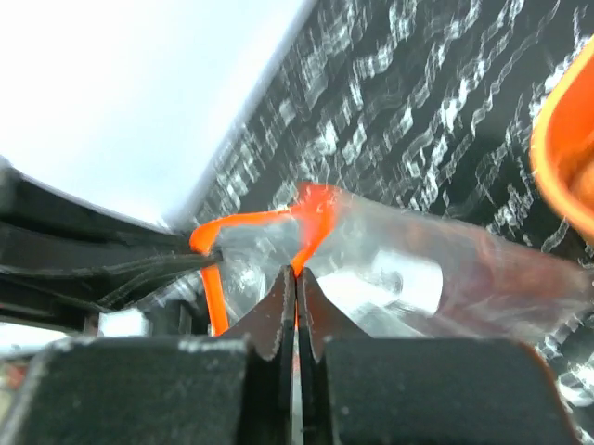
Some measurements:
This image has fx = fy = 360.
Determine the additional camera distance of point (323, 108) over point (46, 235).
Approximately 44.0cm.
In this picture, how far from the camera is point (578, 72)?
Approximately 25.1cm.
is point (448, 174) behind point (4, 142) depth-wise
No.
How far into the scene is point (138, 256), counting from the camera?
Approximately 21.2cm.
